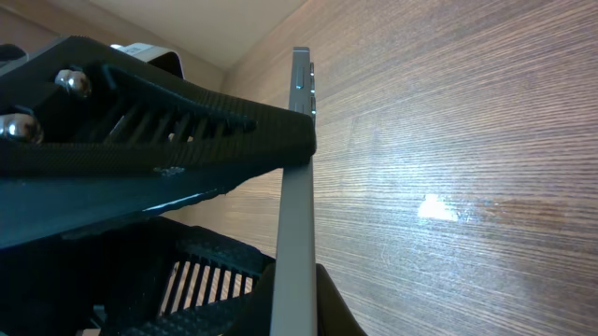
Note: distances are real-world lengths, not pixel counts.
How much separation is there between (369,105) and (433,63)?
3.01 inches

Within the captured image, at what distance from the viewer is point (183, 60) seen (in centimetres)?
83.7

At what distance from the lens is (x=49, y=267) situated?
8.8cm

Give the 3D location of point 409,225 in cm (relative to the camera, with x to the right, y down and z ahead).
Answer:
(9.2, 4.7, 24.5)

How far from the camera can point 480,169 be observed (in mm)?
213

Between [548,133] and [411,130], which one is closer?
[548,133]

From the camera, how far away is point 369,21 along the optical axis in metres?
0.380

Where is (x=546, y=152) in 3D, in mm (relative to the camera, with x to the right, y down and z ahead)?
(153, -9, 184)

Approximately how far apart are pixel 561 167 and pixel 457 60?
0.123 metres

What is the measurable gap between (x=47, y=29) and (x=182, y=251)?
81.2cm

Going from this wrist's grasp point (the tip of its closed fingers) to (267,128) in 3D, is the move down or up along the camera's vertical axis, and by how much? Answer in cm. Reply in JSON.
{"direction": "up", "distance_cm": 4.5}

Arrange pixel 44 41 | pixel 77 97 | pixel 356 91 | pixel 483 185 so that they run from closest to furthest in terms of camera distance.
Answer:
pixel 77 97
pixel 483 185
pixel 356 91
pixel 44 41

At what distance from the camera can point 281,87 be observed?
539 mm

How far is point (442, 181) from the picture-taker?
0.767 ft

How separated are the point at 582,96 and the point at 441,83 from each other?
10.0 cm

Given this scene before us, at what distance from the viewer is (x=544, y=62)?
7.88 inches

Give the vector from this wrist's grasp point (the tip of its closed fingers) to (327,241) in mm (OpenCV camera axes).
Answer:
(33, 43, 223)

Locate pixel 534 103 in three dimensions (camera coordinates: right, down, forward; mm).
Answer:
(157, -42, 197)

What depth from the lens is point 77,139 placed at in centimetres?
7.5

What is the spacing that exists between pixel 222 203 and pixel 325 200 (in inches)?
12.32

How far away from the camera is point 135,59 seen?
8.4 centimetres

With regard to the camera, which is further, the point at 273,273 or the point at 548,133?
the point at 548,133

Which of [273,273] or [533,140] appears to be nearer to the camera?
[273,273]

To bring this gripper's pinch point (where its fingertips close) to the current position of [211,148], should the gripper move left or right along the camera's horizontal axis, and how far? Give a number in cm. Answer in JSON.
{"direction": "left", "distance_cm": 1.8}

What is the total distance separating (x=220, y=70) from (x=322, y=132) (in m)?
0.611

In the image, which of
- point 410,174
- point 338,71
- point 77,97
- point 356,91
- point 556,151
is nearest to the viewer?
point 77,97

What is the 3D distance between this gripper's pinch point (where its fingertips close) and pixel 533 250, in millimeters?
159
